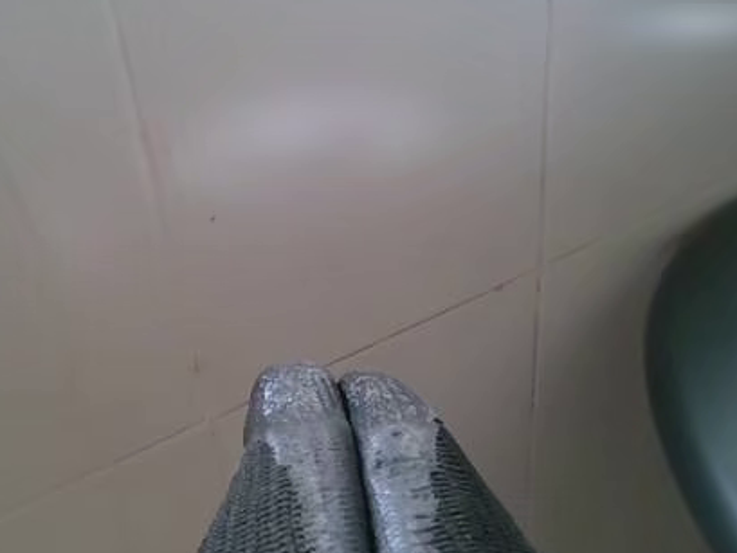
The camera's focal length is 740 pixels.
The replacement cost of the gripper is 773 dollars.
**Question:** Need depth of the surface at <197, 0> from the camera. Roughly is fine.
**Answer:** approximately 230 millimetres

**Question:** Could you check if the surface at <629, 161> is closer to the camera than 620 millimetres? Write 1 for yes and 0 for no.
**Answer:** 1

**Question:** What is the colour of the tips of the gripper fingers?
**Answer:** The tips of the gripper fingers are silvery grey.

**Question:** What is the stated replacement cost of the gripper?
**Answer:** The stated replacement cost of the gripper is 773 dollars.

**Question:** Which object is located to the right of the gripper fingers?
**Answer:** A dark, smooth object with a curved edge is located to the right of the gripper fingers.

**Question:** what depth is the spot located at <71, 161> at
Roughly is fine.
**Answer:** approximately 222 millimetres

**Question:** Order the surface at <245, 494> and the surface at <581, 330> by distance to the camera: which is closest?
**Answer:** the surface at <245, 494>

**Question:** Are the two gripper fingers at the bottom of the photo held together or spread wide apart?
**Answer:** The two gripper fingers are held together.

